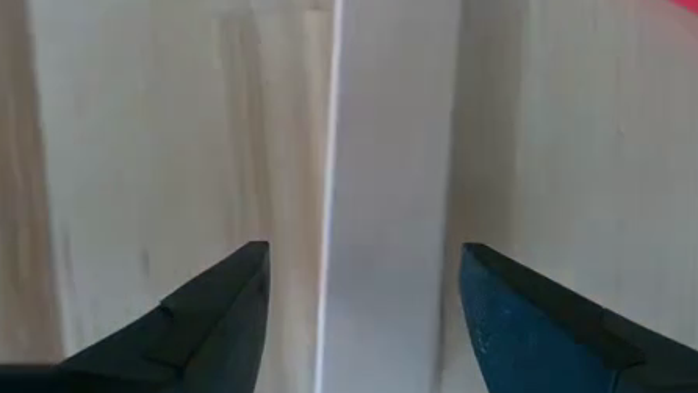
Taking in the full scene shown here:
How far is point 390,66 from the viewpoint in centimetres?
11.7

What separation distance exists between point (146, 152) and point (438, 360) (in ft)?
0.302

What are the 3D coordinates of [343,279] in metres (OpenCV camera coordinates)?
(-0.002, 0.020, 0.124)

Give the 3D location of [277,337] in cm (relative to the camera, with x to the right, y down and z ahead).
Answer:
(-2.0, 3.8, 13.9)

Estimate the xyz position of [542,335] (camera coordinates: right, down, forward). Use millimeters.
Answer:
(29, 21, 78)

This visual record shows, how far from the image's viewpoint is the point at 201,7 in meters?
0.126

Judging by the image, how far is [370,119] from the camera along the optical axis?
0.119m

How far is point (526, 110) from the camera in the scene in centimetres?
13.7

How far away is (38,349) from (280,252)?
0.231 ft

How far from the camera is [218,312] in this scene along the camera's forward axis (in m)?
0.072

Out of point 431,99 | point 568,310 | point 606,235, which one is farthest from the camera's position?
point 606,235

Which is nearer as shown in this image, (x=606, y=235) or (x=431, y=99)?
(x=431, y=99)

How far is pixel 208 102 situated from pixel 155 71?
0.016 m

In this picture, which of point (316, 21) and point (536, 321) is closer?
point (536, 321)

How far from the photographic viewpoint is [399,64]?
0.385 feet

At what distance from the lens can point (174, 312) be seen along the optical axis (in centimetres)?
7.1

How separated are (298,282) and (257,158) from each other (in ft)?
0.115

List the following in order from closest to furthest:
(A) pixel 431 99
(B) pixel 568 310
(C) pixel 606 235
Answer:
(B) pixel 568 310 < (A) pixel 431 99 < (C) pixel 606 235

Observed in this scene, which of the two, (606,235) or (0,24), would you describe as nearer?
(0,24)

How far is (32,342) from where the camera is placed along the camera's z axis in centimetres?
13.3

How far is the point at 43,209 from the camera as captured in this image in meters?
0.129

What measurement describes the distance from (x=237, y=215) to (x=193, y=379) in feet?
0.258

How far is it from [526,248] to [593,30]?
0.201 ft
